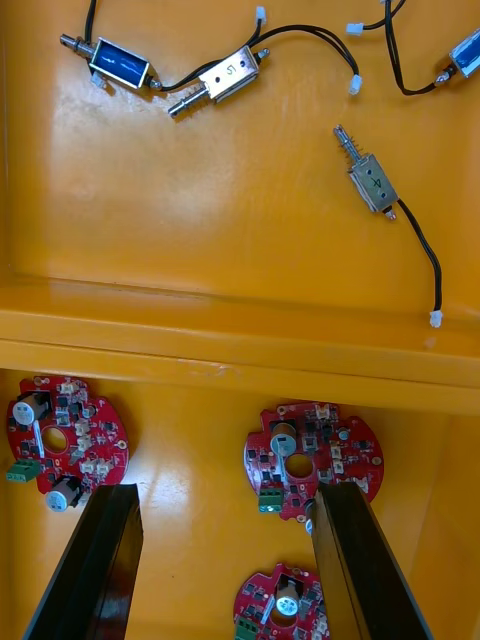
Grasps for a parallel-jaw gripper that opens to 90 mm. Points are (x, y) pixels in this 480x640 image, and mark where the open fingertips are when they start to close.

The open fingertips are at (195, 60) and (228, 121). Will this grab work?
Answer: Yes

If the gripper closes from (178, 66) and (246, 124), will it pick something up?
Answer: Yes

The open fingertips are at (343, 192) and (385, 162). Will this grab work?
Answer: Yes

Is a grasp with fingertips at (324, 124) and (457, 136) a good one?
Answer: No

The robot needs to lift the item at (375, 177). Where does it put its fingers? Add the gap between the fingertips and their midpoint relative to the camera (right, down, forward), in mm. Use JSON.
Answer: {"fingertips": [[332, 188], [386, 148]], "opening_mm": 37, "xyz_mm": [74, -81, 224]}

